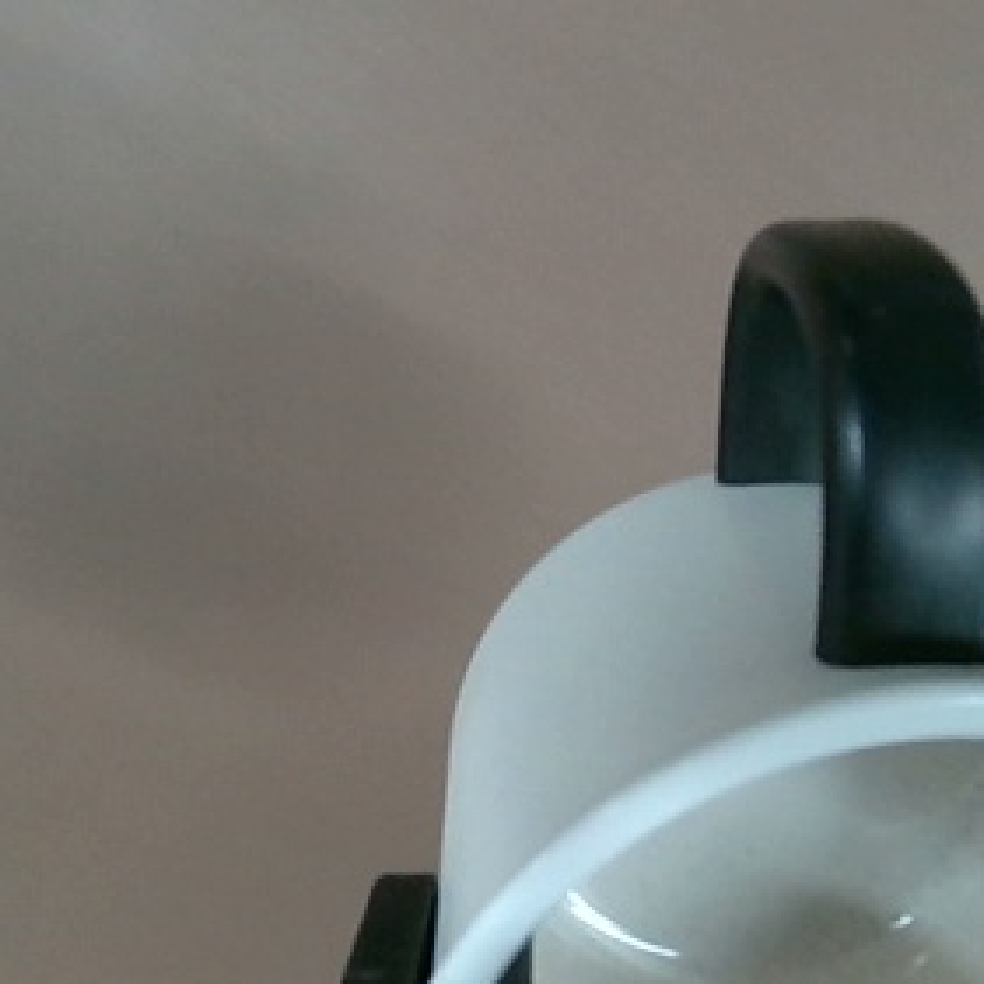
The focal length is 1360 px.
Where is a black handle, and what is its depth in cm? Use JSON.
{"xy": [866, 435], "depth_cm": 11.8}
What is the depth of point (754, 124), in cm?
34.4
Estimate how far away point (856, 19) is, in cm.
33.9
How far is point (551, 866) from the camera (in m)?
0.115
